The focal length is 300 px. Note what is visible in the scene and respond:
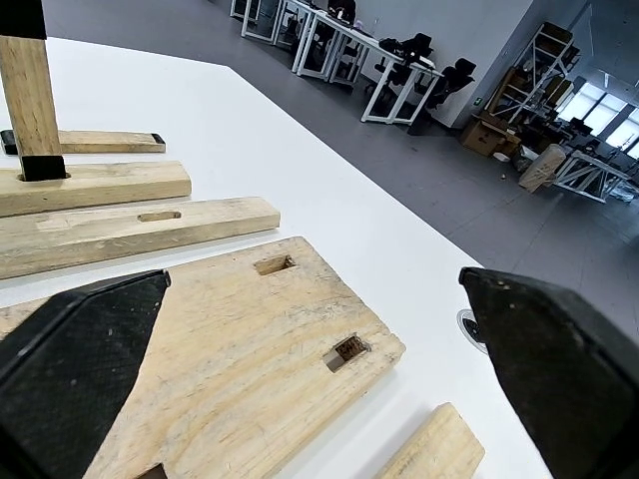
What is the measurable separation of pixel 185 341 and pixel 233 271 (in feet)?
0.209

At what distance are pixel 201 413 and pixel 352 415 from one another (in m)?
0.102

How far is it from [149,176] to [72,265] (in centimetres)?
10.5

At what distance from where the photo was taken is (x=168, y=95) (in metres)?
0.450

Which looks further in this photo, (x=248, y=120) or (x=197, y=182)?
(x=248, y=120)

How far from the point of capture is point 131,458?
0.128 metres

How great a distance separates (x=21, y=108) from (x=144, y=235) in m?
0.104

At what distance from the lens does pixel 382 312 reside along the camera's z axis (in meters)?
0.285

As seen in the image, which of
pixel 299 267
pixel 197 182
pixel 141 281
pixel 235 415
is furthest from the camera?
pixel 197 182

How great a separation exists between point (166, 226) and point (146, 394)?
0.133 meters

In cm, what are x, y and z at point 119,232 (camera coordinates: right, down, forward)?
(-13.9, -1.9, 21.7)

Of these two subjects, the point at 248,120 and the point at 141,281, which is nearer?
the point at 141,281

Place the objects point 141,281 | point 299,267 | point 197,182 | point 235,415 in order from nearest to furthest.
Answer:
point 141,281, point 235,415, point 299,267, point 197,182

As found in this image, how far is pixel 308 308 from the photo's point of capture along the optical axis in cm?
22.2

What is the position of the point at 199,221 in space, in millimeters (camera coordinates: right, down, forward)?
(-97, -32, 253)

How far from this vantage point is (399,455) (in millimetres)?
179

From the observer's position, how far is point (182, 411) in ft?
0.483

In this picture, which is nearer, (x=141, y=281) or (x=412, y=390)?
(x=141, y=281)

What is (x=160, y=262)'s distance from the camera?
9.18 inches

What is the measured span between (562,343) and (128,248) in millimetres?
248

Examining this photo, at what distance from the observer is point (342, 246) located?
33.7 cm

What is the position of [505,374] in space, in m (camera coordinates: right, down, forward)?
(0.045, 0.027, 0.071)

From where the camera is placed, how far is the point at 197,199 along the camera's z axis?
30.6 cm
